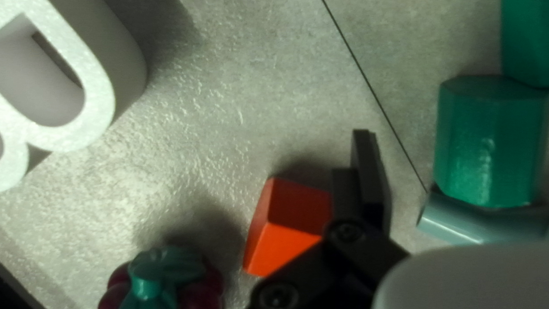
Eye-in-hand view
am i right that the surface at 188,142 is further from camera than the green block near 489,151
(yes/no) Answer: yes
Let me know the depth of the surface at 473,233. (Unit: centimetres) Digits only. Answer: 18.1
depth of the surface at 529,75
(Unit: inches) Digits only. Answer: 6.3
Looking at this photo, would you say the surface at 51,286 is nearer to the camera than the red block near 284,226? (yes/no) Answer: no
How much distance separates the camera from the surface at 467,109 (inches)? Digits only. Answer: 6.1
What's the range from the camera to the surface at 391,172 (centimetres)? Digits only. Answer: 19.6
